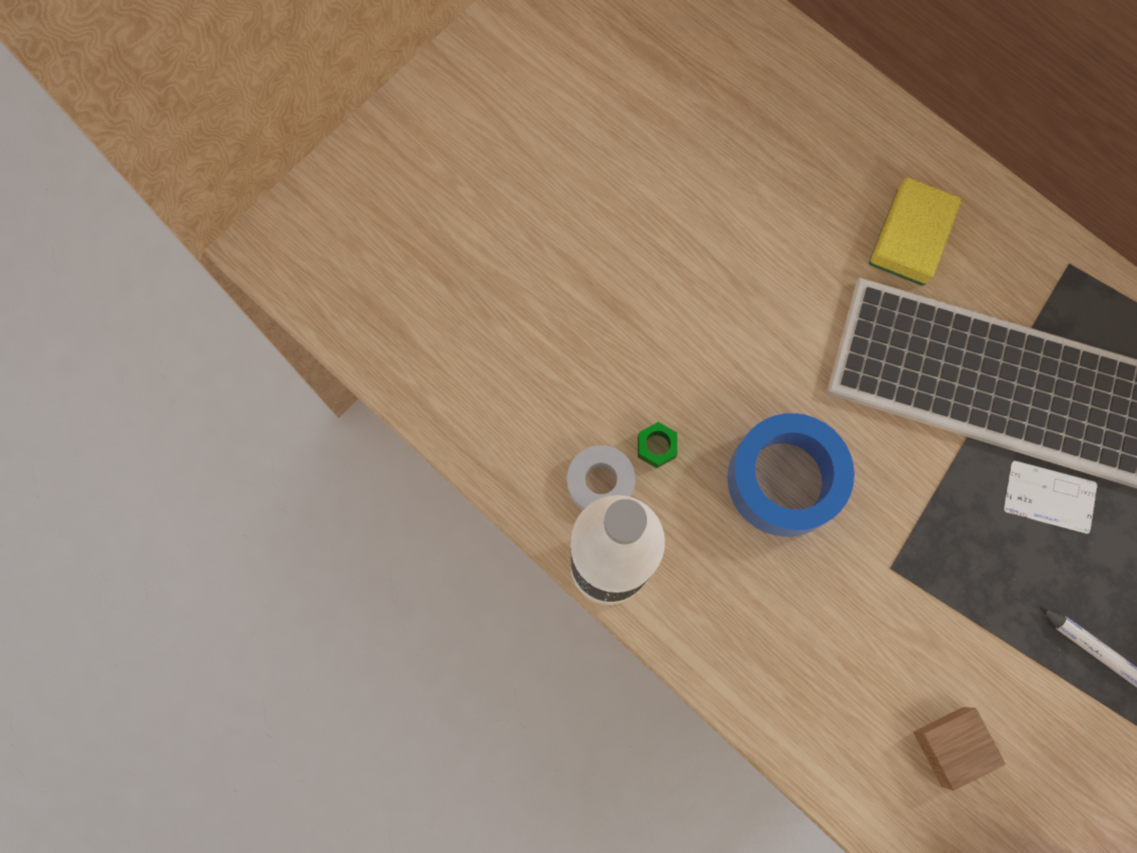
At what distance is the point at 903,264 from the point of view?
3.413 ft

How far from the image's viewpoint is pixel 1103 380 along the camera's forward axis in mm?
1020

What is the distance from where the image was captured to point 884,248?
3.422 feet

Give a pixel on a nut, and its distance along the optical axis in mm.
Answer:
(658,431), 1009 mm

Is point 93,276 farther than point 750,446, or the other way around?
point 93,276

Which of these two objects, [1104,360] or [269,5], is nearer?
[269,5]

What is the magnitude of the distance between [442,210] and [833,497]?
508 millimetres

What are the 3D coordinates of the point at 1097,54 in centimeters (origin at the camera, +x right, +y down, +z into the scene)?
(64.2, -45.1, 121.6)

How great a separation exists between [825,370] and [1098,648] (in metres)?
0.371

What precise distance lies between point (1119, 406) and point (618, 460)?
0.510 m

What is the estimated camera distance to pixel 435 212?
1.085m

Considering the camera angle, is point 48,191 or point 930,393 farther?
point 48,191

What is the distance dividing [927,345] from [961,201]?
163mm

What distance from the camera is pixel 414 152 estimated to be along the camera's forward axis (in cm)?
110.3

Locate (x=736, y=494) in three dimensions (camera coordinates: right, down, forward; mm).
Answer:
(164, 66, 980)

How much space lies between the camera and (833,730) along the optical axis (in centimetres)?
95.5

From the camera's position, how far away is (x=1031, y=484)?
39.76 inches

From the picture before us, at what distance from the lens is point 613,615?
98.1cm
